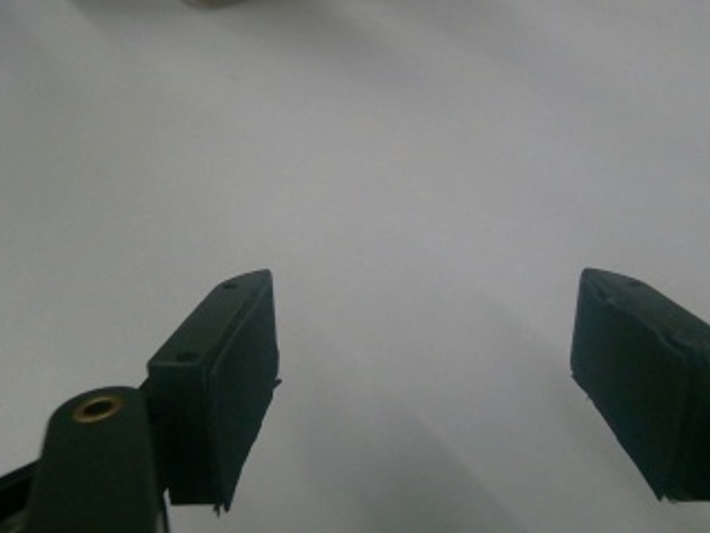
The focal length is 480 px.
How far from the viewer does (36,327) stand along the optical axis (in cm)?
16.2

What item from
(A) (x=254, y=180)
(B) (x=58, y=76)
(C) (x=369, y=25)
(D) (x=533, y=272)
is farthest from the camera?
(C) (x=369, y=25)

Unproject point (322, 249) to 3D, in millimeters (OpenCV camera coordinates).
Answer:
(-12, -6, 180)

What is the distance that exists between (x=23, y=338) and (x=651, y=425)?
17.5 cm

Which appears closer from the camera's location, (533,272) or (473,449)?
(473,449)

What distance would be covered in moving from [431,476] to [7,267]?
0.162 metres

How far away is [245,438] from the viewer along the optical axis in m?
0.081

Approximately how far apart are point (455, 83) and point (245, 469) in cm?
20.9

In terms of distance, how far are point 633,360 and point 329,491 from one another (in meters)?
0.085

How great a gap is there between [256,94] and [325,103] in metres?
0.035

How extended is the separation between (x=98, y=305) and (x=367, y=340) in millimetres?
91

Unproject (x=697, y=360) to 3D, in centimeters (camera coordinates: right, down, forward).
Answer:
(4.8, 1.3, 6.4)

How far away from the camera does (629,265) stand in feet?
0.566

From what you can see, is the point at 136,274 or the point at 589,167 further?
the point at 589,167

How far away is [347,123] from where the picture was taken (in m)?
0.229

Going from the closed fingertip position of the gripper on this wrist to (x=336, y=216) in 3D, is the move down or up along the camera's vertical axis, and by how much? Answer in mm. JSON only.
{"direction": "up", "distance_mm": 26}

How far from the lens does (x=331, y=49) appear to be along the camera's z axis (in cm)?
27.3

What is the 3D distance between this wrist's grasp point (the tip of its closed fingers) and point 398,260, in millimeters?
65

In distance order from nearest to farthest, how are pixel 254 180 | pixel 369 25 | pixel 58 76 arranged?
pixel 254 180, pixel 58 76, pixel 369 25

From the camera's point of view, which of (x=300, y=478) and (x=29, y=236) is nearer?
(x=300, y=478)

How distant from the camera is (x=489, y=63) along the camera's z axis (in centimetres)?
26.3

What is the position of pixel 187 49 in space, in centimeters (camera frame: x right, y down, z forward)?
(-9.3, -12.1, 27.3)

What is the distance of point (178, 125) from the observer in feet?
0.751

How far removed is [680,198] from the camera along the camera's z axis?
0.194m

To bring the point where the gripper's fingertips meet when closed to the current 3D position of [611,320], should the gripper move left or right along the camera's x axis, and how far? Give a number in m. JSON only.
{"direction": "right", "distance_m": 0.030}

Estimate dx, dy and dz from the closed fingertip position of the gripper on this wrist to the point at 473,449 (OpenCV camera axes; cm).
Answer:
(1.8, 4.5, 2.2)

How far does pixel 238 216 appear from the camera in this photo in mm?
191
